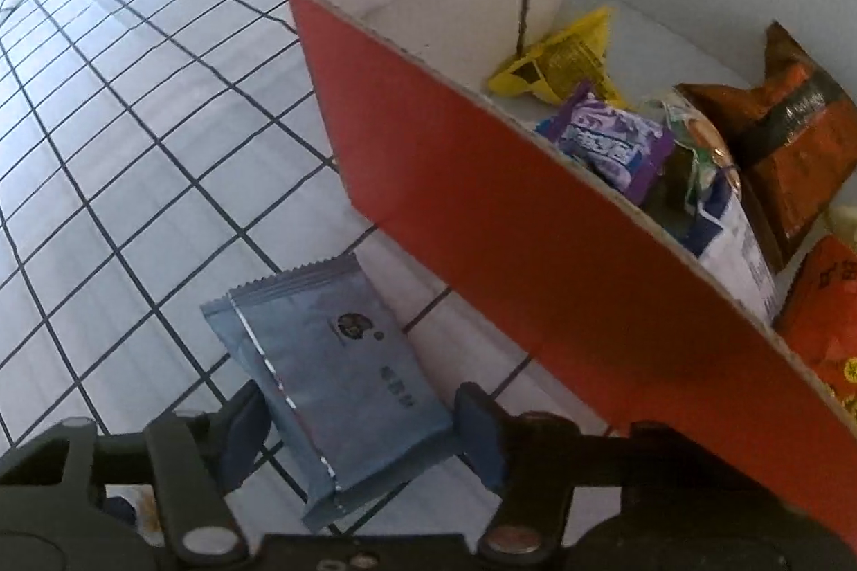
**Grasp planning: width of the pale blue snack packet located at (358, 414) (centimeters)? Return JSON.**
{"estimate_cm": 4.4}

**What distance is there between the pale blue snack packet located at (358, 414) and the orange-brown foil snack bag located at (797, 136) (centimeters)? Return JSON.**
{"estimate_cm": 19.5}

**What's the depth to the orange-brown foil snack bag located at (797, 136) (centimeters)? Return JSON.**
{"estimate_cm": 14.5}

